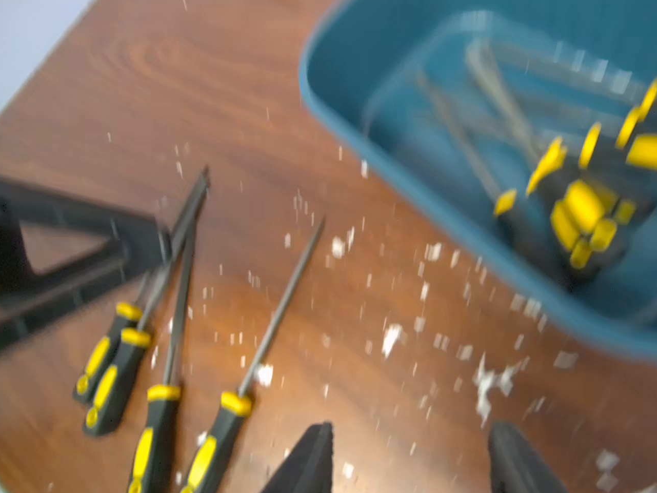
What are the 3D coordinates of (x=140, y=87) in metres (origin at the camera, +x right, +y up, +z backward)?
(-0.195, 0.159, -0.413)

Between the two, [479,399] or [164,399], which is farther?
[164,399]

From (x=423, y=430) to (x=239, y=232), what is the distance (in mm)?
185

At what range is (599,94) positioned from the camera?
19.3 centimetres

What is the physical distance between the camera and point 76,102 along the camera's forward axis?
45.2 centimetres

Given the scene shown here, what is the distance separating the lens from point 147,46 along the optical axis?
1.454 feet

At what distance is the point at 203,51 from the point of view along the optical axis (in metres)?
0.40

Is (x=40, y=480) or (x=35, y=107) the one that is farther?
(x=35, y=107)

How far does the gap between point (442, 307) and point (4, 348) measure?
180 millimetres

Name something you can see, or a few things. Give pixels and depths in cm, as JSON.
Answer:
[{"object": "table", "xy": [109, 482], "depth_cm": 24.8}]

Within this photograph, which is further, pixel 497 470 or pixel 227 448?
pixel 227 448

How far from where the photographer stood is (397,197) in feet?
0.77

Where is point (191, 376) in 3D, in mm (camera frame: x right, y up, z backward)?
(-88, -81, -251)

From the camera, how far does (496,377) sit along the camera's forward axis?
6.72 inches

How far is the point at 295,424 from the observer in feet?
0.68

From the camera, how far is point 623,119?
0.18 metres

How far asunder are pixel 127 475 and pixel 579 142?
343 mm

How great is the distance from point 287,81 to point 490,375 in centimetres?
28.2
